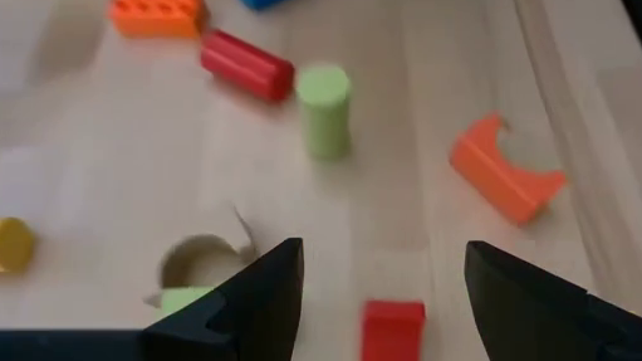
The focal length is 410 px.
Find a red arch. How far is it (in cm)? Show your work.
Pixel: (391, 351)
Edges: (360, 355), (419, 356)
Apparent size = sqrt((419 - 360)^2 + (356 - 355)^2) = 59 px
Actual size: about 3.0 cm
Distance = focal length * actual size / apparent size = 410 * 3.0 / 59 = 20.8 cm
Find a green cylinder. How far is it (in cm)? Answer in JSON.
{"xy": [323, 108], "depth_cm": 21.7}
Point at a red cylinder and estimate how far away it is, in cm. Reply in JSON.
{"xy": [246, 64], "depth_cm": 26.9}
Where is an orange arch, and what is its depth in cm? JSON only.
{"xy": [504, 169], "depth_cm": 22.9}
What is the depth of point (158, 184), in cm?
25.9
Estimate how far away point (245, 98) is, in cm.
28.8
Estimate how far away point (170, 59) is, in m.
0.304
